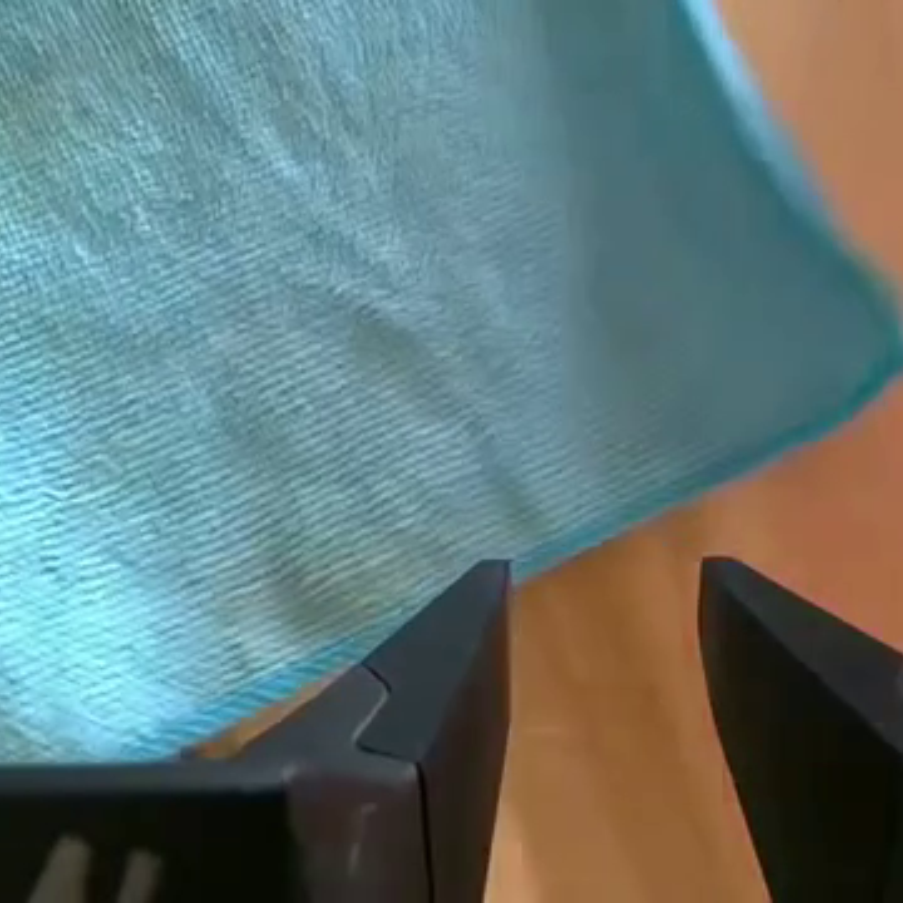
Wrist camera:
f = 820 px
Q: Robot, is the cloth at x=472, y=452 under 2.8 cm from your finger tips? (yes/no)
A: No
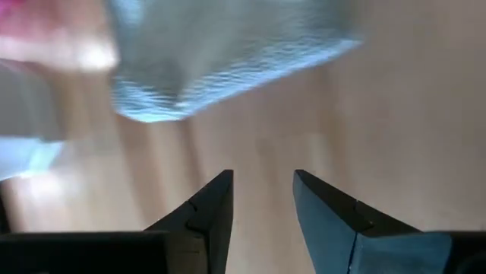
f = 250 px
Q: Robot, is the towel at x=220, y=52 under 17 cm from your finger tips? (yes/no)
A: Yes
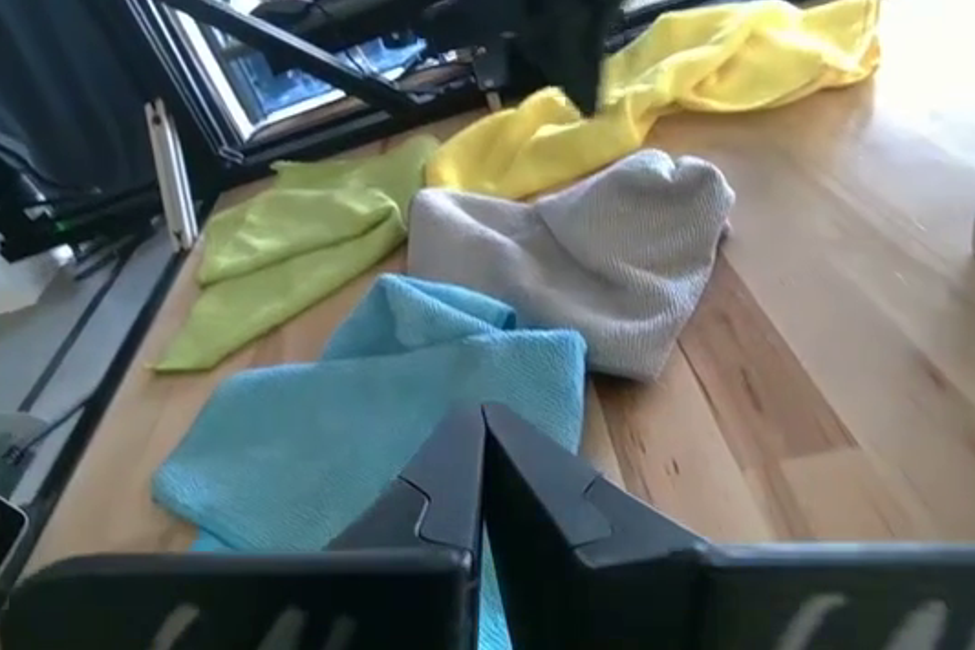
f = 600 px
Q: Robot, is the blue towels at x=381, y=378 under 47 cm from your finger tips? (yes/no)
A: Yes
